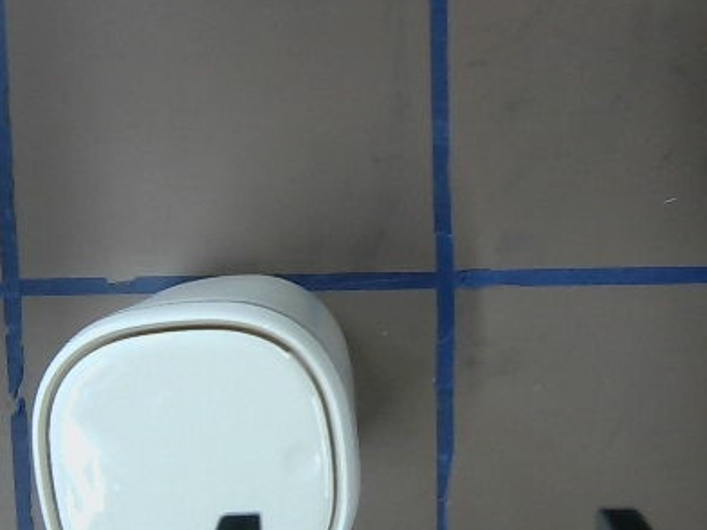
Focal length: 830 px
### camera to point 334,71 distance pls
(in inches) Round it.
Its depth is about 18 in.

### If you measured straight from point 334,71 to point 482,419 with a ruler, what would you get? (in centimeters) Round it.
21 cm or so.

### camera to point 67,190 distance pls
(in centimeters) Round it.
Somewhere near 47 cm.

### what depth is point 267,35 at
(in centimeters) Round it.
Approximately 46 cm.

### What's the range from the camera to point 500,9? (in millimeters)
That's 450 mm.

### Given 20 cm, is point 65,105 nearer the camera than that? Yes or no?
No

